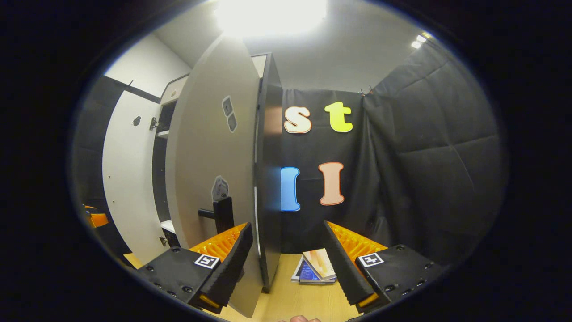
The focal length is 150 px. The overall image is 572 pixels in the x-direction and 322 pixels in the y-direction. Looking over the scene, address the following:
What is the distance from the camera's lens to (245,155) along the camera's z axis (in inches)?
11.15

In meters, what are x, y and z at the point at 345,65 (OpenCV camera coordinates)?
(0.555, -1.066, 0.956)

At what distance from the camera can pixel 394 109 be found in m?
0.570

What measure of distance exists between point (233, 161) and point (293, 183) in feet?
2.010

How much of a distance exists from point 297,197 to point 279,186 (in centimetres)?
30.3

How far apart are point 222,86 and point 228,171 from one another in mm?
153

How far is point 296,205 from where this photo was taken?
31.43 inches

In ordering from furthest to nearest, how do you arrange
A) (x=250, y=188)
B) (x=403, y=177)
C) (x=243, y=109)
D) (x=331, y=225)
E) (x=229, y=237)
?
(x=403, y=177), (x=250, y=188), (x=243, y=109), (x=331, y=225), (x=229, y=237)

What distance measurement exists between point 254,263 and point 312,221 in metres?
0.609

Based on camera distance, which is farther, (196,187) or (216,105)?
(216,105)

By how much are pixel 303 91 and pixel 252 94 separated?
84.3cm

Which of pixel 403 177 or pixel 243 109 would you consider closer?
pixel 243 109

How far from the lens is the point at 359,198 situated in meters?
0.824

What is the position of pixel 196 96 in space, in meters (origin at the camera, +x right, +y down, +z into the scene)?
(-0.105, -0.089, 0.122)

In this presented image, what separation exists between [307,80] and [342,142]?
26.16 inches

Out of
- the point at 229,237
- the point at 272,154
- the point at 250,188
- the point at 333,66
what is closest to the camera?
the point at 229,237

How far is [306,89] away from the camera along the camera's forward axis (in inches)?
38.42

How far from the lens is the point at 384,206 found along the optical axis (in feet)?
2.292

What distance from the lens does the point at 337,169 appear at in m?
0.876

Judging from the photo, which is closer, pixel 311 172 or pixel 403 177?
pixel 403 177

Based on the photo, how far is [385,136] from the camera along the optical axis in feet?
2.253

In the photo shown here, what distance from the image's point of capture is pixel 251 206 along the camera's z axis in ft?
1.006

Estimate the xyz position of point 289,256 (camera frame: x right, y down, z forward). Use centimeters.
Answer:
(1.4, 67.0, 73.3)
